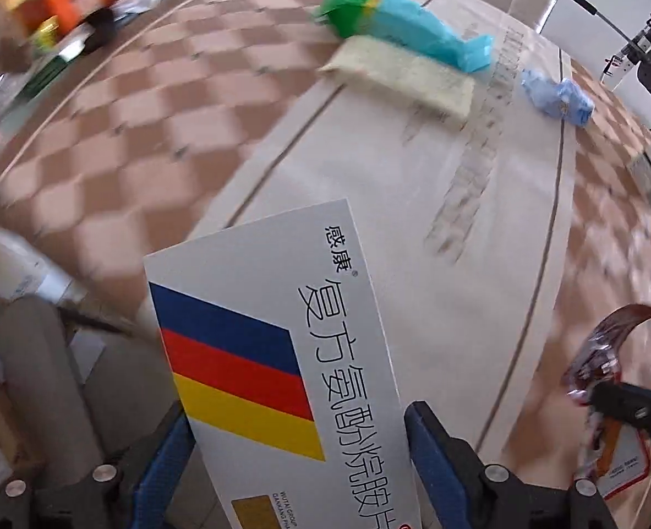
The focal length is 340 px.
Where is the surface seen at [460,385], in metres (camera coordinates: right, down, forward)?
(0.098, 0.083, 0.217)

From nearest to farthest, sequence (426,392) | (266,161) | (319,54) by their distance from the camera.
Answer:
(426,392) < (266,161) < (319,54)

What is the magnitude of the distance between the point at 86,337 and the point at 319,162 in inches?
37.09

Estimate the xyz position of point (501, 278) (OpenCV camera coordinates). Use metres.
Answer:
(0.142, 0.007, 0.247)

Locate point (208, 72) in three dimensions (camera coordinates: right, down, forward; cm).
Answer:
(-11.9, -21.2, 30.7)

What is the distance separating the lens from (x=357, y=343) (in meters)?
0.12

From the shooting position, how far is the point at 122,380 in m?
0.81

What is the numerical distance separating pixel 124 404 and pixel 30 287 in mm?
469

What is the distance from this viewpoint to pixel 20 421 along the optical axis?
333mm

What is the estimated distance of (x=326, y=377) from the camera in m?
0.12

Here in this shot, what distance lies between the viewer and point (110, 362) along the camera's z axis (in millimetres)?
821

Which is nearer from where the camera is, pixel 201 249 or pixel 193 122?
pixel 201 249

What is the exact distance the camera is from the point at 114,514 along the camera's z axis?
5.0cm

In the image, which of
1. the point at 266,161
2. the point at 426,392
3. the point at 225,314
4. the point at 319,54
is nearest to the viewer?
the point at 225,314

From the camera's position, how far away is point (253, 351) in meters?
0.12

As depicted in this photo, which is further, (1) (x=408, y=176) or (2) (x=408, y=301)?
(1) (x=408, y=176)

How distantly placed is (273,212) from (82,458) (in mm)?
532

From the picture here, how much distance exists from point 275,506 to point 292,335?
7.3cm

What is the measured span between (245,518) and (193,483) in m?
0.85

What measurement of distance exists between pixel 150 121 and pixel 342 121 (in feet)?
0.60

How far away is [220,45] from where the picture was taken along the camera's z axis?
32.7 cm

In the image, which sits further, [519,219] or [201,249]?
[519,219]

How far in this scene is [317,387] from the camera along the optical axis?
11.9 cm
